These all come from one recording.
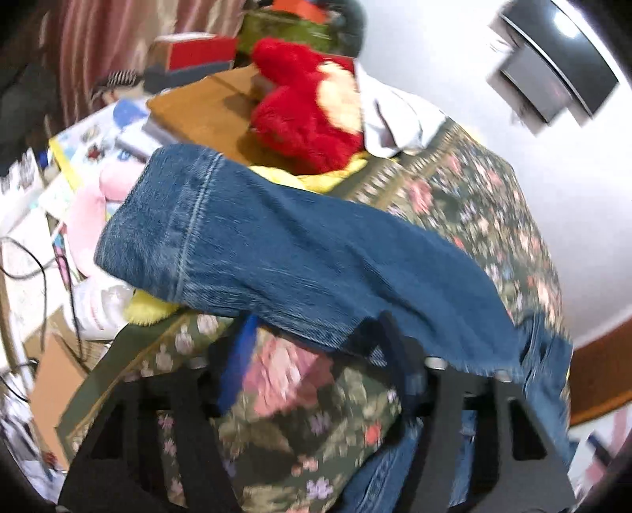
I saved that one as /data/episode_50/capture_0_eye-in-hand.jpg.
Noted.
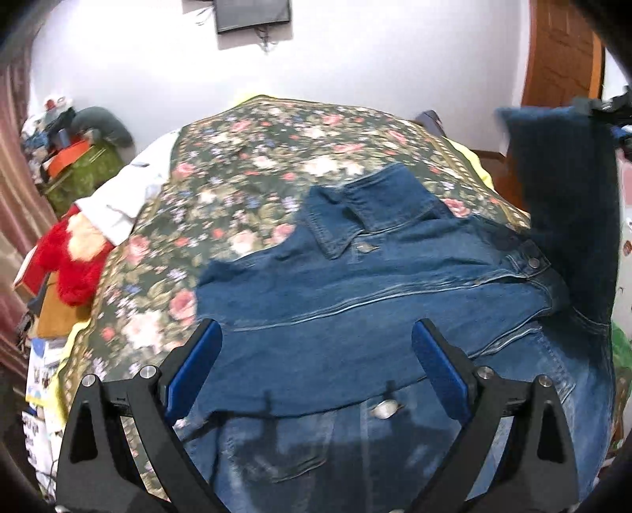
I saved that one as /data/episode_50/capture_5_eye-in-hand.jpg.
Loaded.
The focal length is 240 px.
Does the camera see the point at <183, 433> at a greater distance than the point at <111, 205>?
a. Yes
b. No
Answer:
b
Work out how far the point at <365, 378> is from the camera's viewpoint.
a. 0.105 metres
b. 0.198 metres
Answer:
b
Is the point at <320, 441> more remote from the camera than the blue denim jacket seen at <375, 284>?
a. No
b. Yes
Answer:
a
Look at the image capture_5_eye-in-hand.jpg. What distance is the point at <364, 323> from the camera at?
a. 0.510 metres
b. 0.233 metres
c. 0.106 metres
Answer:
b
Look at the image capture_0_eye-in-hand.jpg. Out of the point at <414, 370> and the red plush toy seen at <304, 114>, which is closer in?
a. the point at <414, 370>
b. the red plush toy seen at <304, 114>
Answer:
a
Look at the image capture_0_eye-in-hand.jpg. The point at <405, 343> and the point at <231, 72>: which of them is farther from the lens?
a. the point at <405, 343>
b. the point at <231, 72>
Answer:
b
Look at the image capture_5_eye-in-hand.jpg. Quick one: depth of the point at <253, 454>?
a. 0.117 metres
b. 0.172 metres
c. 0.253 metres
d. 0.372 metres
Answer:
b
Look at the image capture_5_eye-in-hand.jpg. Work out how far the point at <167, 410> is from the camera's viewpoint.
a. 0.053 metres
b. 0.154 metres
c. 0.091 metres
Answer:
a
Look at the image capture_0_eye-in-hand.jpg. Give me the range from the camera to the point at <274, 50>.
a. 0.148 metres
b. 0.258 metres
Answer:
b
